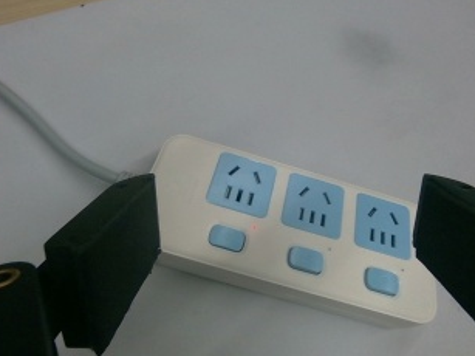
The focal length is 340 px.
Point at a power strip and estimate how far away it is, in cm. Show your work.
Location: (299, 236)
Edge pixels: (278, 296), (313, 174)
Apparent span = √((313 - 278)² + (296 - 174)²) = 127 px
True span ≈ 7.1 cm
Depth = focal length × true span / apparent span = 340 × 7.1 / 127 = 19.0 cm
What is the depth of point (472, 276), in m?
0.08
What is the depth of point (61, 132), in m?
0.21
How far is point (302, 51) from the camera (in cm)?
30.0
